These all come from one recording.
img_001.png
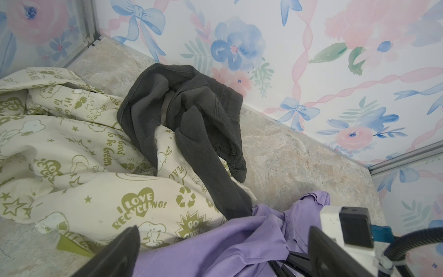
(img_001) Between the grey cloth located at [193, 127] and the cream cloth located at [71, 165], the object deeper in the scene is the grey cloth.
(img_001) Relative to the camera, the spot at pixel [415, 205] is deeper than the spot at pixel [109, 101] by 0.299 m.
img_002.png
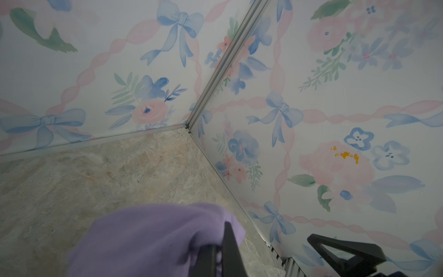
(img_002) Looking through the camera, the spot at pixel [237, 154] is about 0.703 m away.
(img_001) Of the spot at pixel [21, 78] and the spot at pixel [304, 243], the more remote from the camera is the spot at pixel [304, 243].
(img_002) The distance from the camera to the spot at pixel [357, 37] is 0.407 m.
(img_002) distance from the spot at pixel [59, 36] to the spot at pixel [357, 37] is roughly 0.675 m
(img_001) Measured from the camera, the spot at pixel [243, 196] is 0.374 m away.
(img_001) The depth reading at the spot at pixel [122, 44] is 0.523 m.
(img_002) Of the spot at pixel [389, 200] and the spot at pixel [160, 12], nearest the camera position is the spot at pixel [160, 12].
